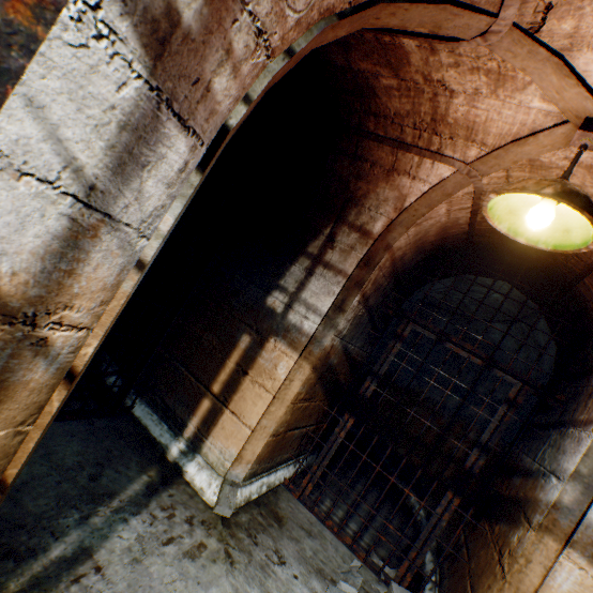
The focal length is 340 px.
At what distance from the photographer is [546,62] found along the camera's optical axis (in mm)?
1390

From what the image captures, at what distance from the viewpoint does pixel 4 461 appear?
1031 mm

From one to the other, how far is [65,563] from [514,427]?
13.3ft

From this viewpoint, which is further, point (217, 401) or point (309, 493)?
point (309, 493)

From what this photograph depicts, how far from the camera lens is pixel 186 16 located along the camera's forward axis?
0.83m

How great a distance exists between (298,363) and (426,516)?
137 inches

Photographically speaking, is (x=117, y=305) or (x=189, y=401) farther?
(x=189, y=401)

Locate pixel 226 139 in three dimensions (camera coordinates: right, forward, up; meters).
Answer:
(-0.22, 1.11, 0.50)

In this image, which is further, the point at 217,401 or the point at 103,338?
the point at 217,401

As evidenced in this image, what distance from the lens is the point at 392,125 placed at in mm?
2308

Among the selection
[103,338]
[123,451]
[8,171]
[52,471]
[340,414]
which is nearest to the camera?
[8,171]

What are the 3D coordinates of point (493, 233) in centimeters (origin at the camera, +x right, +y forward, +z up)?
(166, 288, 52)

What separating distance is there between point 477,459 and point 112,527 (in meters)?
2.76

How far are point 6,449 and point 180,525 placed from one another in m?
1.65

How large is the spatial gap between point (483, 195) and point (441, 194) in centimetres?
29

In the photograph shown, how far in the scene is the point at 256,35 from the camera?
0.98 meters

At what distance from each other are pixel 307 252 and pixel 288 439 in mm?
1769

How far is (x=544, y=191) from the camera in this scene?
1347 millimetres

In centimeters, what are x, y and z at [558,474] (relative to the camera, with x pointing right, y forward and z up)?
(166, 214, -113)

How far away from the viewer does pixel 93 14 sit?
0.70m

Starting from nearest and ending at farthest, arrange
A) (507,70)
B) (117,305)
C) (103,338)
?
(117,305), (103,338), (507,70)

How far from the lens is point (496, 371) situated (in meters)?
3.02

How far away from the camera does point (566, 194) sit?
4.35 ft
